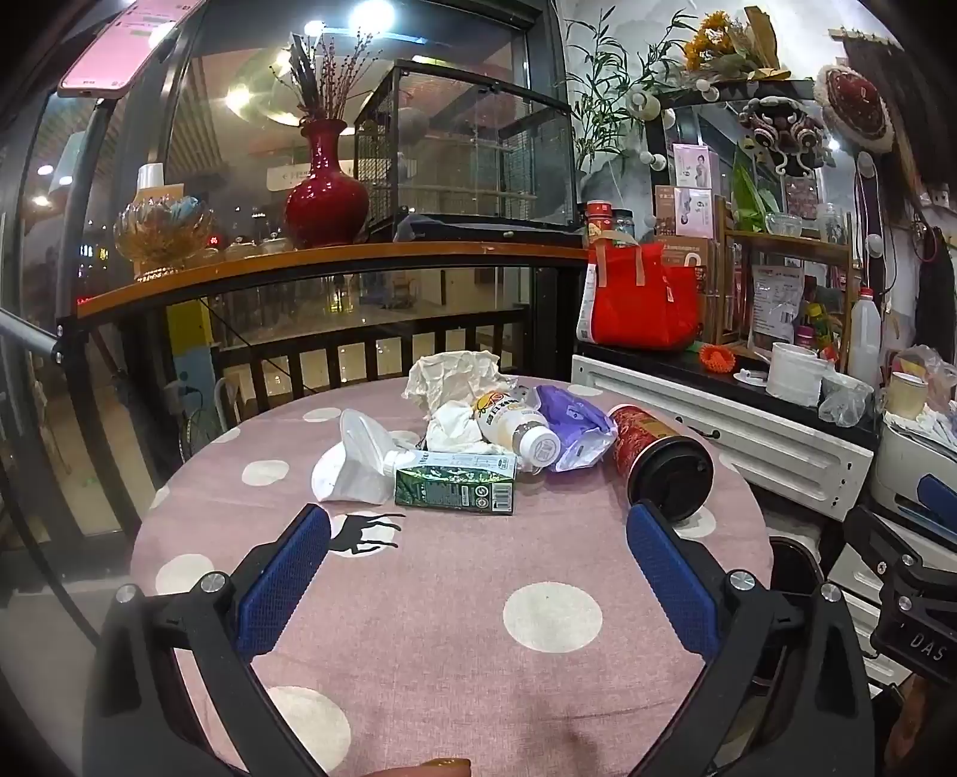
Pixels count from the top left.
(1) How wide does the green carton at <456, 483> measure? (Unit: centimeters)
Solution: I'd put it at 5.6 centimeters.
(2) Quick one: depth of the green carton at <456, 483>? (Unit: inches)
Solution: The depth is 13.3 inches.
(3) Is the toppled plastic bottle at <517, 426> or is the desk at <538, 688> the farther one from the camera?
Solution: The toppled plastic bottle is more distant.
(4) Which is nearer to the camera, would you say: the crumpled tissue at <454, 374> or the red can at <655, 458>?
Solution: The red can, it seems.
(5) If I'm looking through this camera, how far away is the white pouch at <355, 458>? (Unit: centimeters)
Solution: The camera is 33.6 centimeters from the white pouch at <355, 458>.
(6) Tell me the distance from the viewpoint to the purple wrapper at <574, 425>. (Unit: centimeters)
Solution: It's about 42.5 centimeters away.
